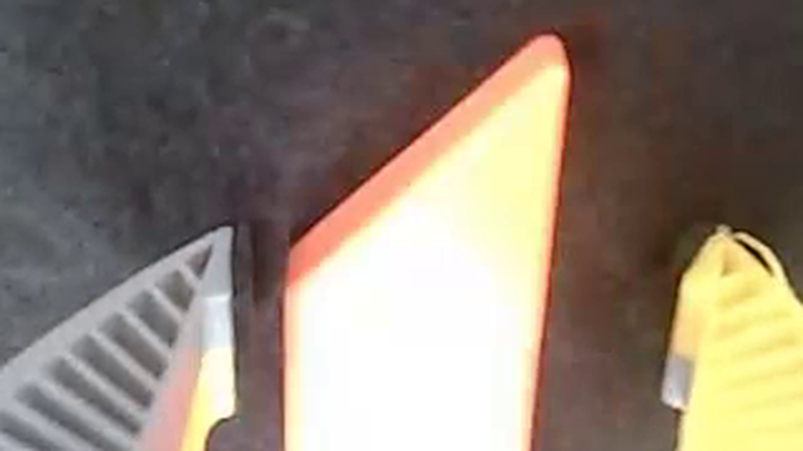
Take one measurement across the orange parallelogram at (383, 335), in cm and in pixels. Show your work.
Real span ≈ 2.7 cm
Edge pixels: (282, 325), (540, 352)
Span in the image = √((540 − 282)² + (352 − 325)²) = 259 px
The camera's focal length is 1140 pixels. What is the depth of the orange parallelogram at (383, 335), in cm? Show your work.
Distance from the camera = focal length × real span ÷ span in the image = 1140 × 2.7 ÷ 259 = 11.9 cm
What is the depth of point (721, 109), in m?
0.112
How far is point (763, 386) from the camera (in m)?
0.099
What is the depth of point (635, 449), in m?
0.129
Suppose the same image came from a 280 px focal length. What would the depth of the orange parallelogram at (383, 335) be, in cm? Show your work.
Distance from the camera = focal length × real span ÷ span in the image = 280 × 2.7 ÷ 259 = 2.9 cm
